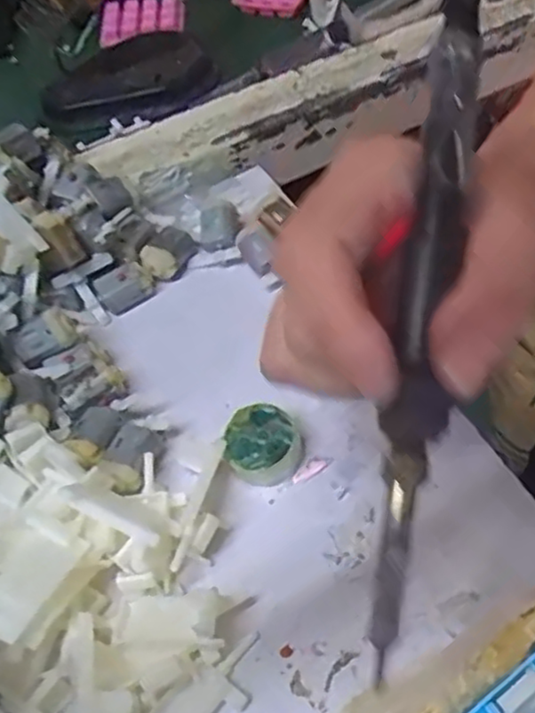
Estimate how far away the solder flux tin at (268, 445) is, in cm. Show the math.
Endpoints: (263, 403), (263, 486)
Physical span: about 3.6 cm
Span in the image = 486 - 403 = 83 px
Focal length: about 700 px
Depth = focal length * physical span / span in the image = 700 * 3.6 / 83 = 30.4 cm
